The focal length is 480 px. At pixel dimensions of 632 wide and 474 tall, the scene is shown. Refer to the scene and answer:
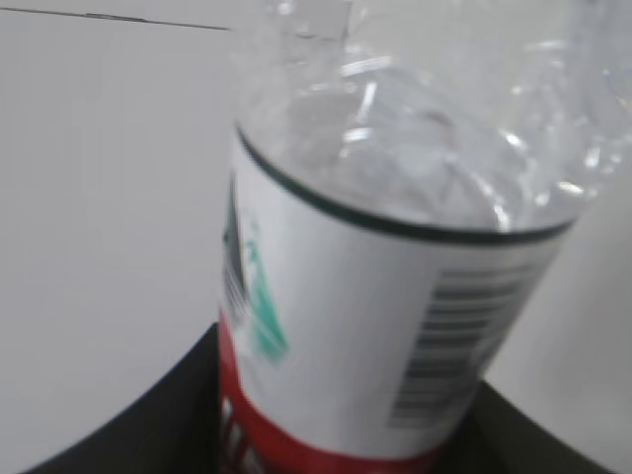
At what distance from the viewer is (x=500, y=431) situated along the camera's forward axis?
77mm

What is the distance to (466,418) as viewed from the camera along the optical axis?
3.20 inches

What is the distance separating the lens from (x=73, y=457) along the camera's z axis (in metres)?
0.067

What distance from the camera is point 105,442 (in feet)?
0.232

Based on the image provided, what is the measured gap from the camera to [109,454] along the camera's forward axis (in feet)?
0.222

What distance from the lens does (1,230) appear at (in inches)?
10.58

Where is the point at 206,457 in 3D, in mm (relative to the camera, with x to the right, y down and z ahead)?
(-21, 45, 94)

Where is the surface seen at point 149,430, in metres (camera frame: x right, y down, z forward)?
(-0.026, 0.032, 0.075)

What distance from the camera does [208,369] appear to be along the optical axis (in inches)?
3.69

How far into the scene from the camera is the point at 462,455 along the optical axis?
0.081 metres

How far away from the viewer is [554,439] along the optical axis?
0.242 feet

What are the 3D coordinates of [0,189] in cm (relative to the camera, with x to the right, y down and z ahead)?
(-18.0, -1.9, 27.6)
